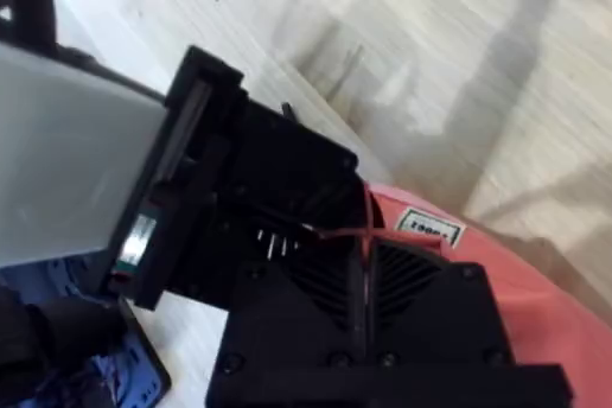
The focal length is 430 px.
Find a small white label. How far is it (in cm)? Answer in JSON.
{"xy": [419, 221], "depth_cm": 24.6}
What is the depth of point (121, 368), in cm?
41.9
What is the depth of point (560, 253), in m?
0.245
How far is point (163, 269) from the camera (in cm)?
16.2
